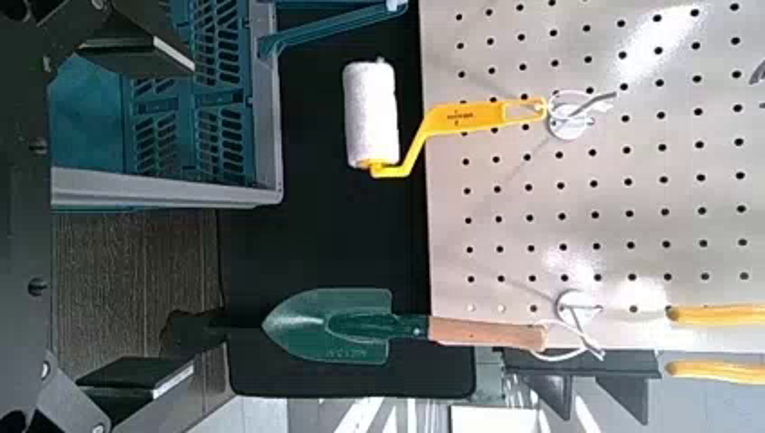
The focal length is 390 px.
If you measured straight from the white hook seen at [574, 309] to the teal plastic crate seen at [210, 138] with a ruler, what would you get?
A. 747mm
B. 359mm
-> B.
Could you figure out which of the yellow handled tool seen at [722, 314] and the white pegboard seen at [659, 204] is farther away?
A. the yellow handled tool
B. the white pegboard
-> B.
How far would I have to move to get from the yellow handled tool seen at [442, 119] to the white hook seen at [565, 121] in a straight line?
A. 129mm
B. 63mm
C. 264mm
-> A.
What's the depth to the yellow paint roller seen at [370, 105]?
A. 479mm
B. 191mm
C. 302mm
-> C.
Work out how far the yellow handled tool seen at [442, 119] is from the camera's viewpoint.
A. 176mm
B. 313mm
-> B.
